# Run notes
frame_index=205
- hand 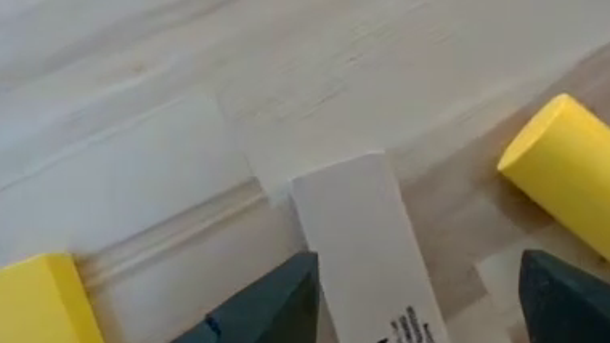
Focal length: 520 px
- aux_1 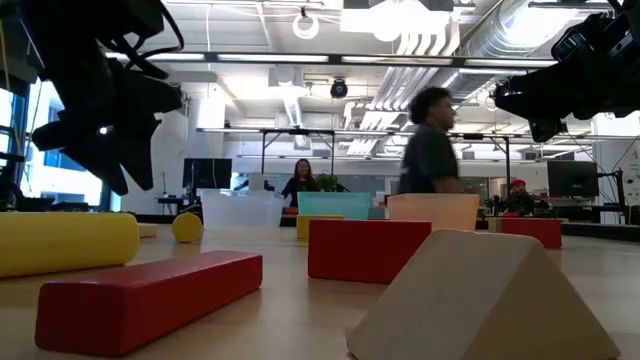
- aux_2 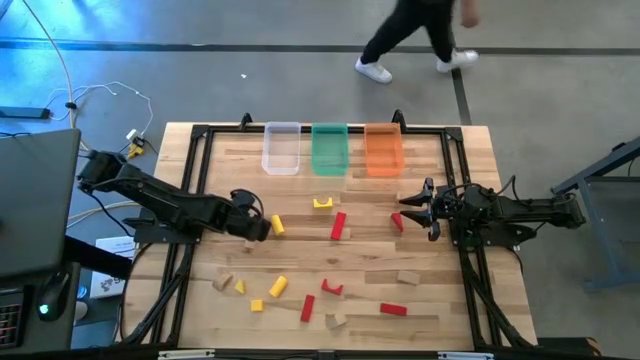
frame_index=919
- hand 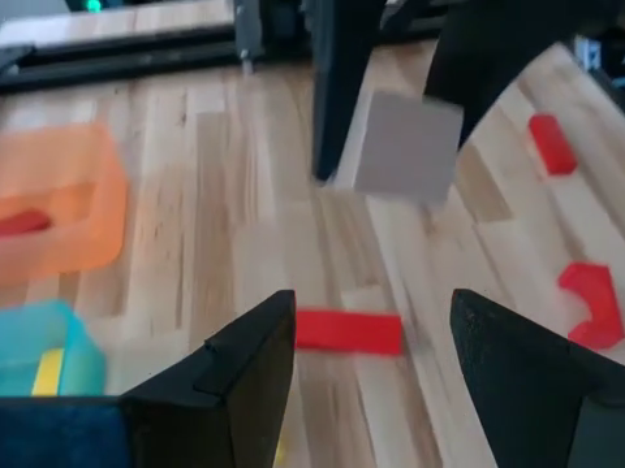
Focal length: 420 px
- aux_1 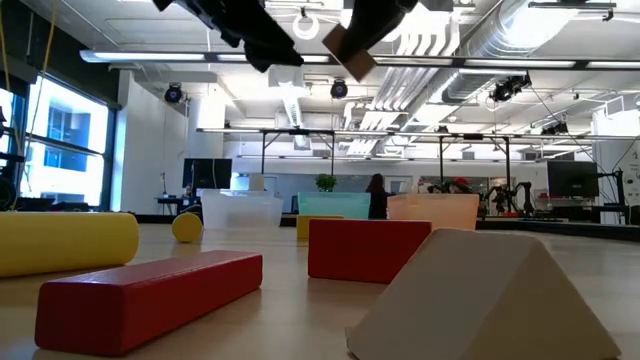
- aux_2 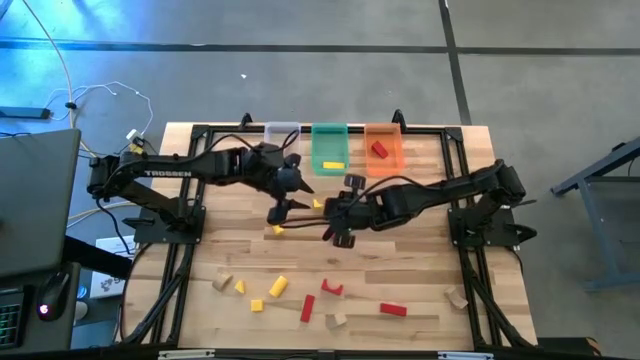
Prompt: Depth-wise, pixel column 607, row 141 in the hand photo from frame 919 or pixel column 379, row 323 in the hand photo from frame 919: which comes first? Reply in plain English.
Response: Pixel column 379, row 323 in the hand photo from frame 919, by the look of it.

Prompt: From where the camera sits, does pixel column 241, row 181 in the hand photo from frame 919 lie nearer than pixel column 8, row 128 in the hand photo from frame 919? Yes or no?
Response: yes

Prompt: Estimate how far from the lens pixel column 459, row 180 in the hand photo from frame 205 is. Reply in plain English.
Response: It's roughly 15.7 cm from the lens.

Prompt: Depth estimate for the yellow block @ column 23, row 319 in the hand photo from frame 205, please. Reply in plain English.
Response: Looks like 14.3 cm.

